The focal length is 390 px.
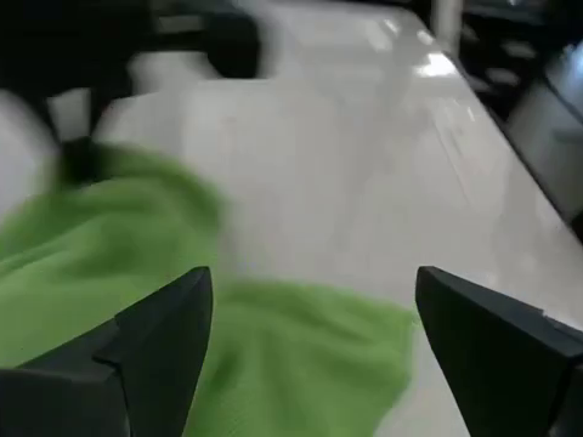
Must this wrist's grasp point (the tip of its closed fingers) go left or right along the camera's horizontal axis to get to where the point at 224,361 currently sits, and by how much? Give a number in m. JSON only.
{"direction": "left", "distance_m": 0.039}

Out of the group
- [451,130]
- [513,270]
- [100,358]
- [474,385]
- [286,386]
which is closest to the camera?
[100,358]

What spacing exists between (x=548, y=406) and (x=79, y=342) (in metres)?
0.076

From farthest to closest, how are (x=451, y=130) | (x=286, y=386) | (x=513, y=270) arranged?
(x=451, y=130) > (x=513, y=270) > (x=286, y=386)

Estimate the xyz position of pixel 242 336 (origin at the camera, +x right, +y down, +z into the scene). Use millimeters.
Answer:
(-25, 60, 198)

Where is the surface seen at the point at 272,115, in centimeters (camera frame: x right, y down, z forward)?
(-1.6, -8.6, 33.1)

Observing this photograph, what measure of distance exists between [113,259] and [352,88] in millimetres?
273

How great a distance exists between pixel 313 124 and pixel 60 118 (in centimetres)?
19.9

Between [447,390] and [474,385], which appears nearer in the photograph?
[474,385]

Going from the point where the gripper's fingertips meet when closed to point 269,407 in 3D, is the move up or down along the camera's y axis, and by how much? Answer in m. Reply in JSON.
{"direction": "down", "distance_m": 0.066}

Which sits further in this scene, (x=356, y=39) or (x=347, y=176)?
(x=356, y=39)

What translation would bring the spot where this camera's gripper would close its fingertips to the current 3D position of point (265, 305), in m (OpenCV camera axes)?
(-0.021, 0.026, 0.101)

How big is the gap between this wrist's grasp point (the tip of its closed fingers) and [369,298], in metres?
0.121

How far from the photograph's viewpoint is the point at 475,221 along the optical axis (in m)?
0.278

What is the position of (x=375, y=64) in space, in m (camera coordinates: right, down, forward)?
(0.090, -0.164, 0.423)

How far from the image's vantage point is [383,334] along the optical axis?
209 millimetres

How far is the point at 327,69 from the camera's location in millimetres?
399

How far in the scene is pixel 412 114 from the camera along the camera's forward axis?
0.363 meters

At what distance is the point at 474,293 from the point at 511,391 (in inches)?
0.85

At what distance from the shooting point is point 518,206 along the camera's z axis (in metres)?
0.296

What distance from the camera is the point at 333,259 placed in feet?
0.781

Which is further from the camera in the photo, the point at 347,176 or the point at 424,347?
the point at 347,176

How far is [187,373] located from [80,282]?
14.5 cm

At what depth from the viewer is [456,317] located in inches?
3.43

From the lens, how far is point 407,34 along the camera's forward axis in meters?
0.492

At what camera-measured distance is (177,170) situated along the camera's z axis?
0.266 m

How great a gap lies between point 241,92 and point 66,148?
0.184 metres
